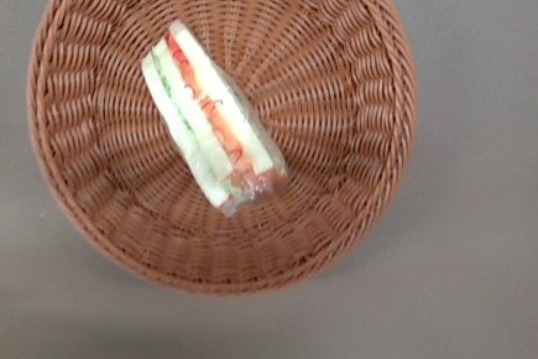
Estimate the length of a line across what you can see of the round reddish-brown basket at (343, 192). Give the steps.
True span ≈ 28.7 cm
Opposite edges: (29, 113), (414, 113)
Span in pixels = 414 - 29 = 385 px
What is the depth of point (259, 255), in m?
0.423
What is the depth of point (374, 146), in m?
0.380
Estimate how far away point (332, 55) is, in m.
0.381
